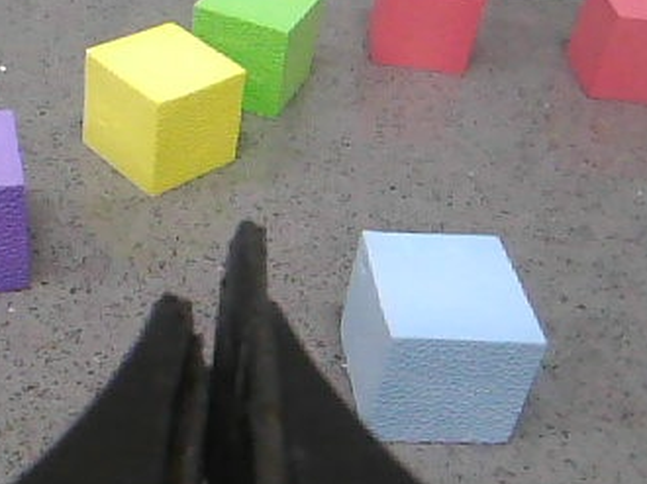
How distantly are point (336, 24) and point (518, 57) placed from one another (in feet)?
0.418

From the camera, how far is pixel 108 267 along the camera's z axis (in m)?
0.449

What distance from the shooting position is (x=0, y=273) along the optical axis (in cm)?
41.8

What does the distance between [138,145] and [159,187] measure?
0.025 meters

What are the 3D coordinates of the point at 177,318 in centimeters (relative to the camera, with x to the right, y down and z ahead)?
(-1.8, 0.9, 11.8)

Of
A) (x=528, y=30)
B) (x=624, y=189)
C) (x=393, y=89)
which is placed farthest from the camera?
(x=528, y=30)

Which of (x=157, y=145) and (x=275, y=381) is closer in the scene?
(x=275, y=381)

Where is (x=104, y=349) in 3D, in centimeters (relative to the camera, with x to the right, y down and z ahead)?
(-9.3, 4.6, 41.0)

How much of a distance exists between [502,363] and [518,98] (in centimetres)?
29.4

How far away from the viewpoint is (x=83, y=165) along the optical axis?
1.658 feet

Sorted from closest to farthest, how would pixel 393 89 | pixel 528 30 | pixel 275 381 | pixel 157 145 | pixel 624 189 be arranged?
pixel 275 381, pixel 157 145, pixel 624 189, pixel 393 89, pixel 528 30

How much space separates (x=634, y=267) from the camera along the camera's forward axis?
511 millimetres

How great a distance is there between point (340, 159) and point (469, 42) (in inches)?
5.62

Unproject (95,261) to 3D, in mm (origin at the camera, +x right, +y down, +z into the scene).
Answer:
(-108, 10, 451)

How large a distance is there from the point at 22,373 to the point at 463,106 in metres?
0.334

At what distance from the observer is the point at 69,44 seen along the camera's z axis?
600mm

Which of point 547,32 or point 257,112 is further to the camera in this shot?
point 547,32

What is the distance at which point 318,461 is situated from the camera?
8.4cm

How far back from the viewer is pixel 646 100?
645 millimetres

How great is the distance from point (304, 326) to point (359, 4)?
342mm

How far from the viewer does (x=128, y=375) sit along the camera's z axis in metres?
0.102

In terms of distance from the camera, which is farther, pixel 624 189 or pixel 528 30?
pixel 528 30

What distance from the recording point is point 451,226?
51.4 cm
